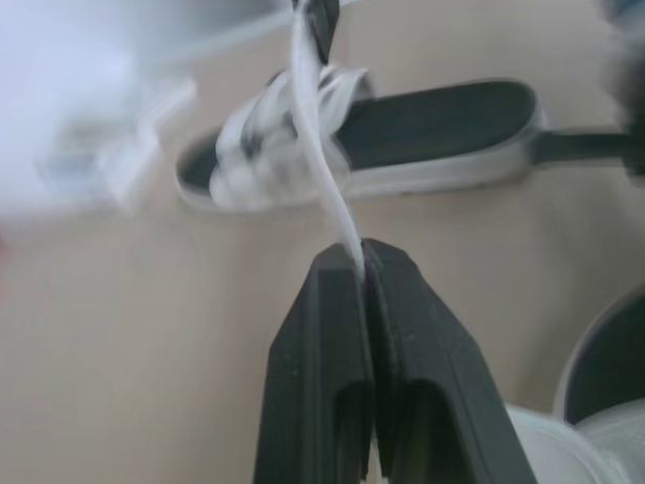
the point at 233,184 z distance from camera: 11.3 inches
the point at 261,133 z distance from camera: 10.4 inches
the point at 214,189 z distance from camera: 11.7 inches
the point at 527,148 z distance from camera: 8.9 inches
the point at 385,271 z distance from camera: 2.9 inches
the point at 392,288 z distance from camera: 2.7 inches
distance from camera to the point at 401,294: 2.7 inches
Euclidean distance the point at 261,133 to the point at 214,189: 2.4 inches
